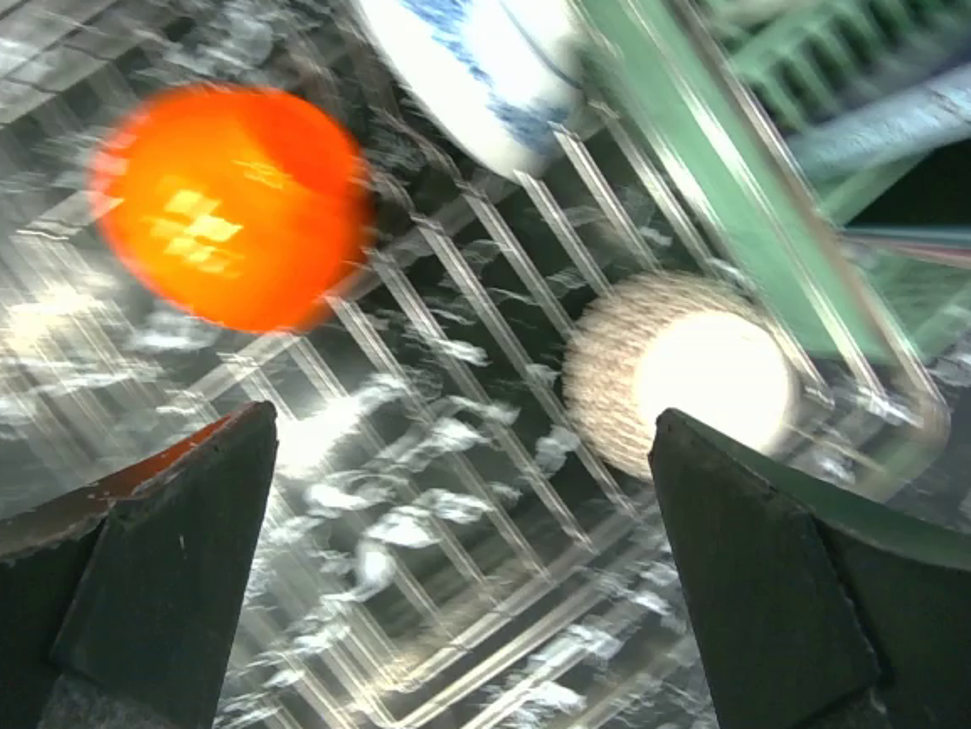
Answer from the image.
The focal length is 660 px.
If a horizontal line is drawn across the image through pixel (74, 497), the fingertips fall above it.
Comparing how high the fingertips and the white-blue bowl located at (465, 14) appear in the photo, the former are lower.
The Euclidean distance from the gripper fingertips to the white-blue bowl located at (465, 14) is 175mm.
